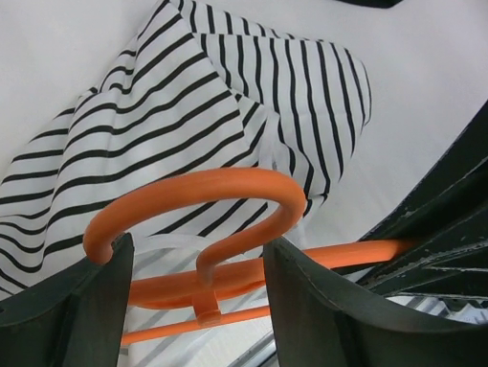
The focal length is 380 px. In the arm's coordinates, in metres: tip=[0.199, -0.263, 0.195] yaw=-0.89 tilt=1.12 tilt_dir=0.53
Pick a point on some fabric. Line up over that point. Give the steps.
Fabric: at (211, 88)
Going straight down, the gripper lands at: (196, 242)
Error right in the image ≈ 0.050 m
Error up in the image ≈ 0.143 m
Image right, in the arm's axes = (cos(yaw), sin(yaw)) = (cos(-0.89), sin(-0.89)) = (0.629, -0.777)
Image up, in the arm's axes = (-sin(yaw), cos(yaw)) = (0.777, 0.629)
Move = error right × image right + error up × image up = 0.050 × (0.629, -0.777) + 0.143 × (0.777, 0.629) = (0.143, 0.051) m
New position = tip + move = (0.199, -0.263) + (0.143, 0.051) = (0.342, -0.212) m
Distance to move = √(0.143² + 0.051²) = 0.152 m
Lined up before moving (within 0.02 m)? 0.152 ≥ 0.02, so no
